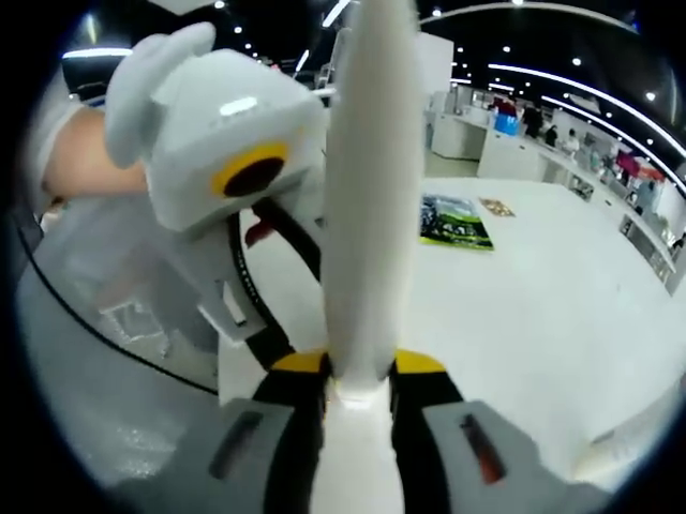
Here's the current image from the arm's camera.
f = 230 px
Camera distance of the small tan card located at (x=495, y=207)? ~370 mm
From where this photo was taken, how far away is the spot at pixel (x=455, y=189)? ~415 mm
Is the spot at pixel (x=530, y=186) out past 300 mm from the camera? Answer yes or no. Yes
